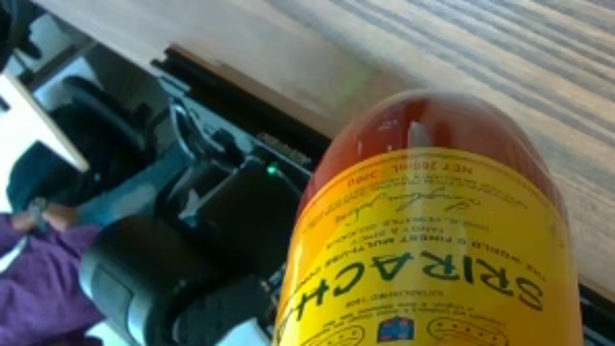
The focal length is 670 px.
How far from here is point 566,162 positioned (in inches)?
10.37

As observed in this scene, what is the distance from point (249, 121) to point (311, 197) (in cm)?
33.4

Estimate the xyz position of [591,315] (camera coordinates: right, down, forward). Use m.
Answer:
(0.141, 0.070, 0.311)

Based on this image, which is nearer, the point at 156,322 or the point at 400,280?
the point at 400,280

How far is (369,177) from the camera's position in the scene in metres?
0.110

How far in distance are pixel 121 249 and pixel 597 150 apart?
0.253m

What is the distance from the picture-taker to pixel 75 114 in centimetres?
244.1

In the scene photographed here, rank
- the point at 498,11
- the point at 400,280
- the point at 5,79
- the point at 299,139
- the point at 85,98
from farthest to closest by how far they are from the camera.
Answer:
the point at 85,98
the point at 5,79
the point at 299,139
the point at 498,11
the point at 400,280

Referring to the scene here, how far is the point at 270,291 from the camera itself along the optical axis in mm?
411

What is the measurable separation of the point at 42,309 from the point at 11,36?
772mm

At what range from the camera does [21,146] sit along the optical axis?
2.762 m

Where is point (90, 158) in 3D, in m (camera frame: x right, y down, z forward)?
(-0.697, -0.038, 2.379)

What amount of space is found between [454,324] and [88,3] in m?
0.562

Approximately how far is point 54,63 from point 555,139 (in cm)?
217.6

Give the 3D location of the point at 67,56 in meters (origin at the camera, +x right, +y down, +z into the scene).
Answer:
(-0.717, -0.345, 2.262)

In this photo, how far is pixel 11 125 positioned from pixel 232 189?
8.380 ft

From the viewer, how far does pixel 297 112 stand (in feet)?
1.425

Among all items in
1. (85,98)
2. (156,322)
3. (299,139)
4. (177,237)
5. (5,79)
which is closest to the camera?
(156,322)

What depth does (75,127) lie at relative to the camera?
7.983 ft

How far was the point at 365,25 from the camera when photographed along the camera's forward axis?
12.11 inches

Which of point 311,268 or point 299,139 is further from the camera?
point 299,139

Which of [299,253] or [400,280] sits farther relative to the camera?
[299,253]

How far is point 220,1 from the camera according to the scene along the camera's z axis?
40.3 cm
